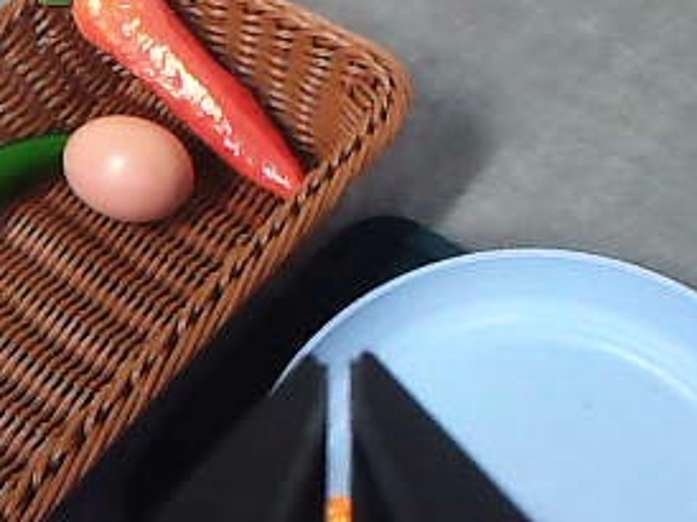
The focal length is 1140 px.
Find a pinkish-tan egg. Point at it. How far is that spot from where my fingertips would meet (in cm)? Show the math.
Where the fingertips would meet: at (342, 386), depth: about 12.3 cm
Pinkish-tan egg: at (128, 164), depth: about 46.7 cm
Ahead = object depth - fingertip depth = 46.7 - 12.3 = 34.4 cm
Right of the fingertips: about -8.4 cm
Down from the fingertips: about -0.8 cm
Distance = sqrt(ahead^2 + right^2 + down^2) = sqrt(34.4^2 + (-8.4)^2 + (-0.8)^2) = 35.4 cm
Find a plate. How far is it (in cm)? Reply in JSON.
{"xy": [591, 449], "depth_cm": 40.3}
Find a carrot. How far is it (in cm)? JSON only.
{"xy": [186, 75], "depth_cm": 49.6}
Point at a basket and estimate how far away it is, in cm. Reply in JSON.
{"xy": [6, 423], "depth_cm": 44.0}
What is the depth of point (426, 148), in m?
0.516
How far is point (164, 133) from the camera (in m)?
0.482
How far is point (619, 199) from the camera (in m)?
0.483
